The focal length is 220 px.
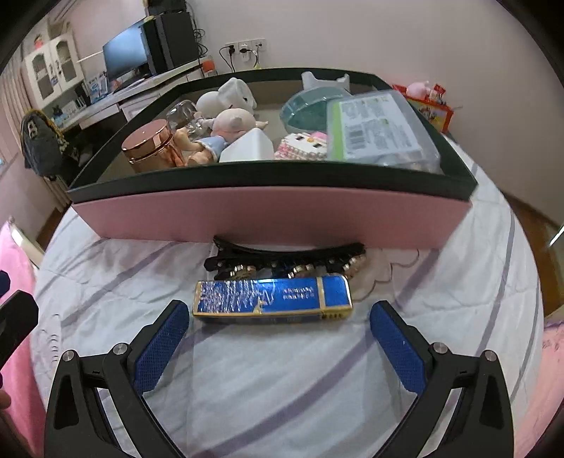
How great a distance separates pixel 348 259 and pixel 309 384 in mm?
69

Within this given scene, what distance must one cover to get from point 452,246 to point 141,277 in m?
0.22

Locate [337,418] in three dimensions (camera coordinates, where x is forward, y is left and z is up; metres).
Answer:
(0.074, -0.028, -0.083)

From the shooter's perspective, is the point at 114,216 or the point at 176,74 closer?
the point at 114,216

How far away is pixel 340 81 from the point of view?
7.18 inches

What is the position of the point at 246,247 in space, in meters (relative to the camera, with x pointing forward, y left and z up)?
(0.123, 0.018, -0.004)

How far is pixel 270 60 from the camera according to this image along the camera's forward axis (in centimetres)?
94.0

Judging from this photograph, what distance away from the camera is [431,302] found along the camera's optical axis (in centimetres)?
10.1

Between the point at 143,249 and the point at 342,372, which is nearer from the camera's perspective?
the point at 342,372

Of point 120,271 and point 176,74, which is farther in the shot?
point 176,74

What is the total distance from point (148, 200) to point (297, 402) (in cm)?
13.3

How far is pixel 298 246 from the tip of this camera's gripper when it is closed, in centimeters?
3.5

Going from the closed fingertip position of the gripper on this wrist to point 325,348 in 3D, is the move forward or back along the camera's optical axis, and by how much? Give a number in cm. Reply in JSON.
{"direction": "back", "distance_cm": 3.3}

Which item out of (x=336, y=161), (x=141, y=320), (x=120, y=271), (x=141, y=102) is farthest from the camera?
(x=141, y=102)

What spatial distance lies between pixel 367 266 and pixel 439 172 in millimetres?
68

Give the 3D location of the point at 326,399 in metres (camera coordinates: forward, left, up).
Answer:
(0.081, -0.023, -0.074)

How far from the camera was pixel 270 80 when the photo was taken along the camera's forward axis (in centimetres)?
23.0

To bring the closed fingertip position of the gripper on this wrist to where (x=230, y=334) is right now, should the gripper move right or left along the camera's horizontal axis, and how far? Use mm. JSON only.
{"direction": "left", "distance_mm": 26}

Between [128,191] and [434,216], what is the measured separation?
17.5 cm

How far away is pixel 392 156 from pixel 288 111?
121mm

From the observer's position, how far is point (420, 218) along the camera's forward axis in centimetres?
9.9

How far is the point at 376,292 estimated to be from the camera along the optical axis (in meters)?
0.11

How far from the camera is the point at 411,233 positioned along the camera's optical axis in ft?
0.36

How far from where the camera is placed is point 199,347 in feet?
0.33

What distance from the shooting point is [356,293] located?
111mm

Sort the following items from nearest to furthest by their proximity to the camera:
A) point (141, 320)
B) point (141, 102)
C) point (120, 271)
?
1. point (141, 320)
2. point (120, 271)
3. point (141, 102)

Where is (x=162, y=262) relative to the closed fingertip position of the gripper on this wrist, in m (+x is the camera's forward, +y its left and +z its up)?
(0.001, 0.078, 0.022)
